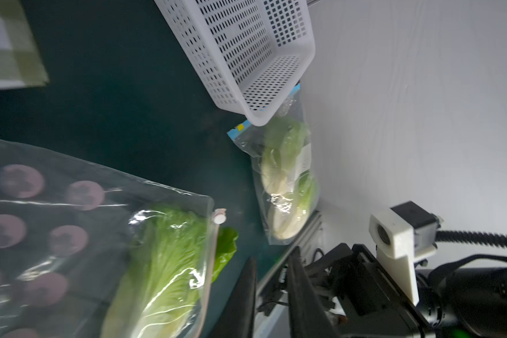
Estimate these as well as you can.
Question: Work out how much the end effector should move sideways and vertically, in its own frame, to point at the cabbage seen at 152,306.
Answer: 12.7 cm left, 13.3 cm down.

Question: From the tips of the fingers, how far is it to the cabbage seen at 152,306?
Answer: About 19.2 cm.

